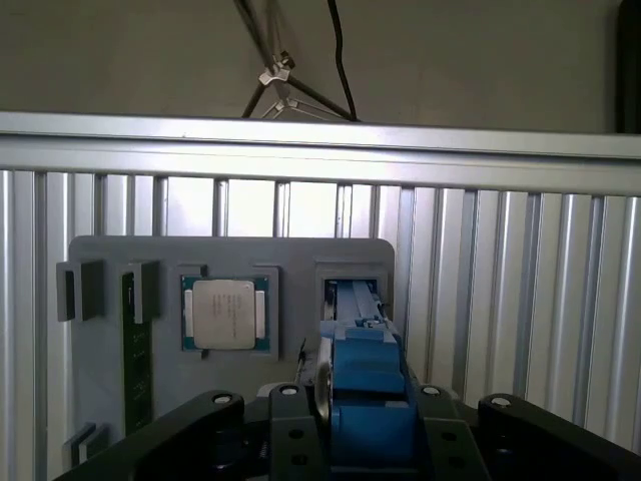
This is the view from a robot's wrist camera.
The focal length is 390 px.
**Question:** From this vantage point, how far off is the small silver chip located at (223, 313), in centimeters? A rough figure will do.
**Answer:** The small silver chip located at (223, 313) sits about 23 centimeters away.

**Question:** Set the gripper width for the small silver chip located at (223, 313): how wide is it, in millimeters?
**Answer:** Around 37 millimeters across.

